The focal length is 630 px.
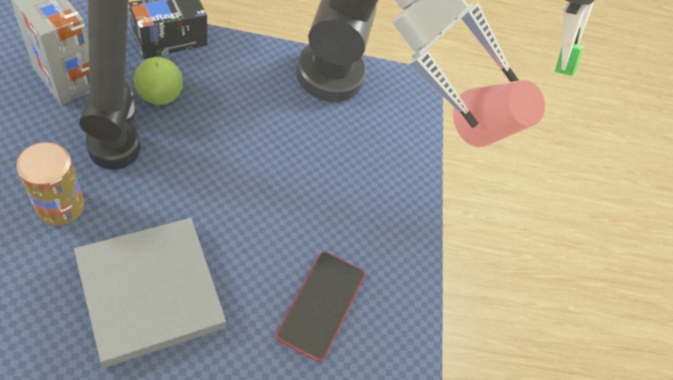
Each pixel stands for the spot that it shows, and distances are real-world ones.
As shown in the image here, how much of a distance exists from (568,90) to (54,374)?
7.136 ft

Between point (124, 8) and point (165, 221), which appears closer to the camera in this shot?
point (124, 8)

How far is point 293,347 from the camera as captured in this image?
0.873 meters

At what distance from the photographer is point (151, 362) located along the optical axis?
83.5cm

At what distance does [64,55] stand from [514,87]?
65.9 cm

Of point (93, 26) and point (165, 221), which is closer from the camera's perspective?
point (93, 26)

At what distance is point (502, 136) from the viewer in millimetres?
826

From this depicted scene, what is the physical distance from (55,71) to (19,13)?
0.306ft

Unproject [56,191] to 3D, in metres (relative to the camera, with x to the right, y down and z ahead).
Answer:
(-0.375, 0.002, 0.839)

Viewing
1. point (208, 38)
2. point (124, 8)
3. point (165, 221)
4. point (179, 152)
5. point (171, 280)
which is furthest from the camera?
point (208, 38)

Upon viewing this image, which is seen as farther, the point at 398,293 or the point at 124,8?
the point at 398,293

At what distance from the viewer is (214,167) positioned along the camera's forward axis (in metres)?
1.012

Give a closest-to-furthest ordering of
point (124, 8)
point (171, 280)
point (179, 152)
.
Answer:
point (124, 8) → point (171, 280) → point (179, 152)

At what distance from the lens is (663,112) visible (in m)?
2.488

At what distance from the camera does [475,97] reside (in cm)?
83.2

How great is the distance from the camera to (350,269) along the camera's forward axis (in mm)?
950

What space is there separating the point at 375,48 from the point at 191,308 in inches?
67.77

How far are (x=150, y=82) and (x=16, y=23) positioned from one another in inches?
11.94

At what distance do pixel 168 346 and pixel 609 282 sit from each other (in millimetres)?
1615

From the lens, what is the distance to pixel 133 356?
828 millimetres

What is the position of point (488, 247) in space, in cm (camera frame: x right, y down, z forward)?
(48.7, 18.3, 200.9)

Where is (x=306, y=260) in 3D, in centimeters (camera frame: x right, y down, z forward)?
(-4.6, 10.8, 95.4)

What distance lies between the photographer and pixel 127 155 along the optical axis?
96.0 centimetres
